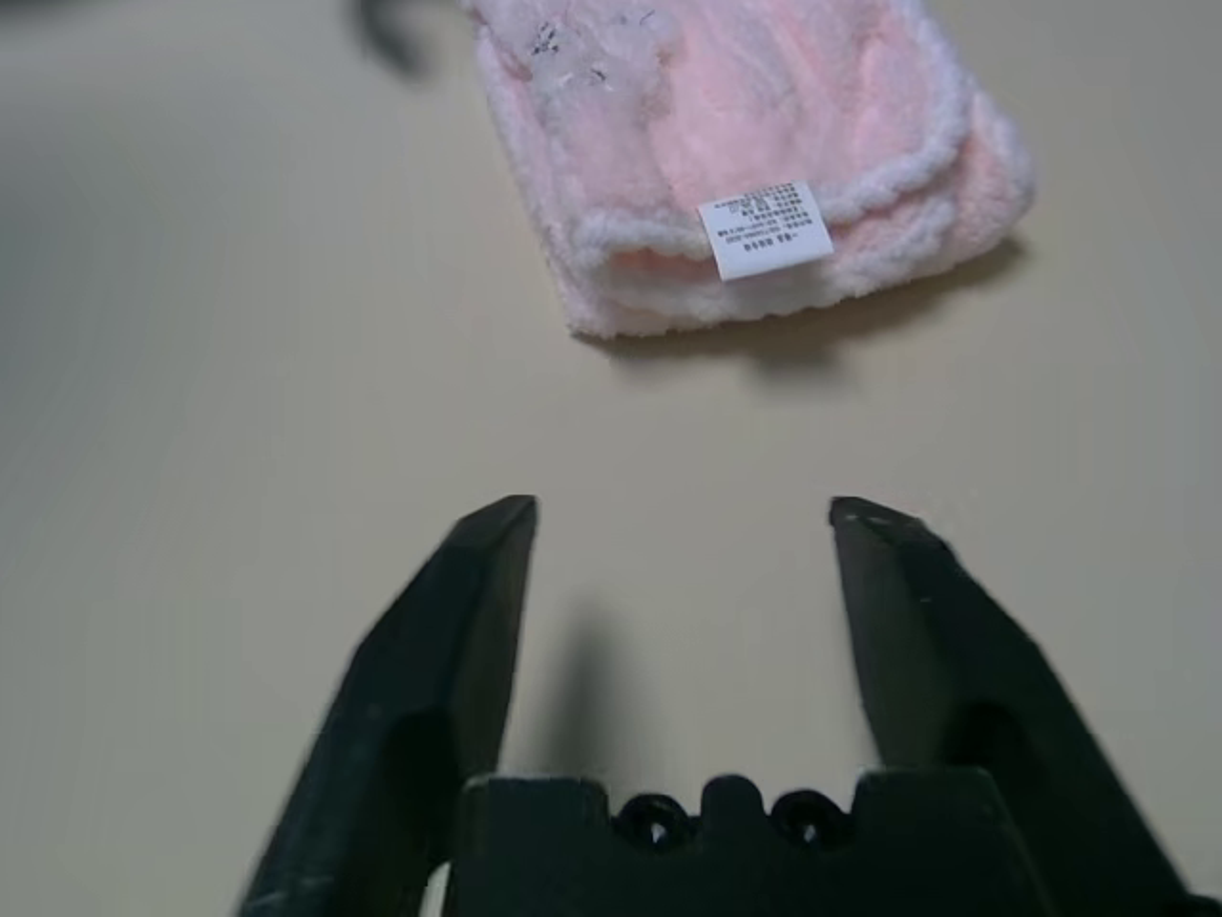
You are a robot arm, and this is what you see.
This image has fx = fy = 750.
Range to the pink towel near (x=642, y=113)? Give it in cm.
19.8 centimetres.
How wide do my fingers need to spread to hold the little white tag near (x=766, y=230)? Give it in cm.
Looks like 2.7 centimetres.
